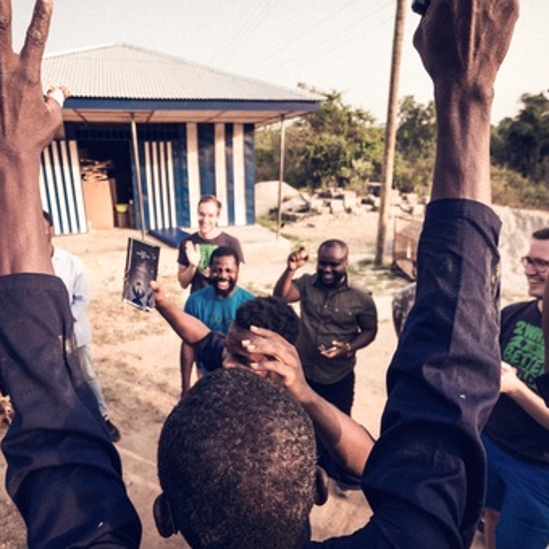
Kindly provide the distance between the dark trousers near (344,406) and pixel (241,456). approximately 243cm
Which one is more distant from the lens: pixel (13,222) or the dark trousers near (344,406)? the dark trousers near (344,406)
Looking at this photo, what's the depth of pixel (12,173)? approximately 193cm
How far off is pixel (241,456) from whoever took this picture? approximately 188cm
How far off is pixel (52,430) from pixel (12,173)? approximately 91cm
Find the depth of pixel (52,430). approximately 194cm
